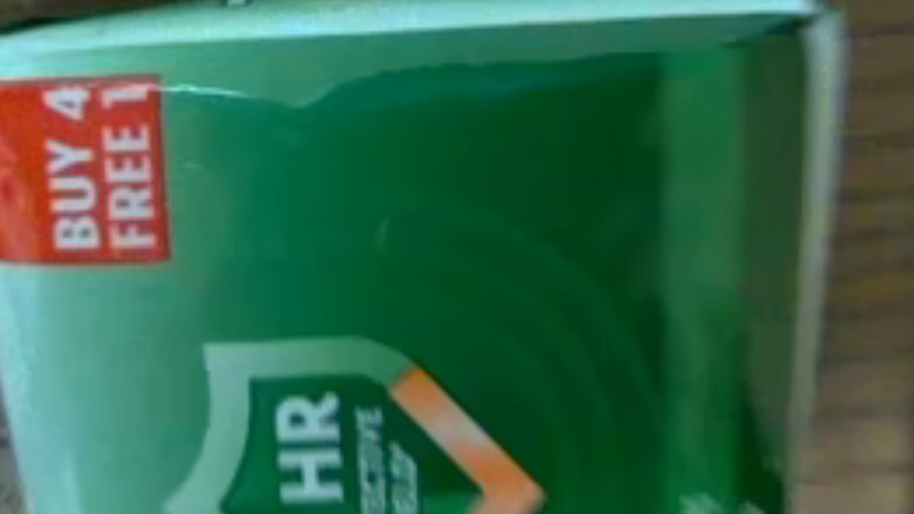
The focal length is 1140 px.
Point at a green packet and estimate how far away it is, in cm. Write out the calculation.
Location: (397, 229)
Edges: (8, 407), (807, 407)
Size in pixels = 807 − 8 = 799 px
Real size ≈ 5.1 cm
Distance from the camera = focal length × real size / size in pixels = 1140 × 5.1 / 799 = 7.3 cm
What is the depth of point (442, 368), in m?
0.068
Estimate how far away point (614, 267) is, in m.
0.067
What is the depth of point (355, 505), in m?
0.070
